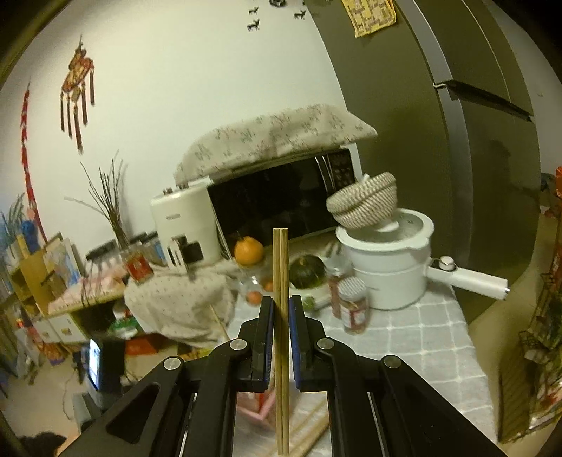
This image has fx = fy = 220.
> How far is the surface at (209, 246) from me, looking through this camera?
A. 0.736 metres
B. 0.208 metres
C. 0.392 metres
A. 0.736 metres
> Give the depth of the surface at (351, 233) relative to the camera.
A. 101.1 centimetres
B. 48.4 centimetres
B. 48.4 centimetres
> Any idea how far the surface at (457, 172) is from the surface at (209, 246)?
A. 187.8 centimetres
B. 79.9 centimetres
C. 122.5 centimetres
B. 79.9 centimetres
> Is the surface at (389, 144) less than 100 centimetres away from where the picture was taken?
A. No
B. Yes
B. Yes
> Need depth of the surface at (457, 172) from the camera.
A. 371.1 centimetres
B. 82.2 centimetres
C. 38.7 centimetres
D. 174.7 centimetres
C. 38.7 centimetres
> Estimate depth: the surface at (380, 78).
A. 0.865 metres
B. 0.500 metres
B. 0.500 metres
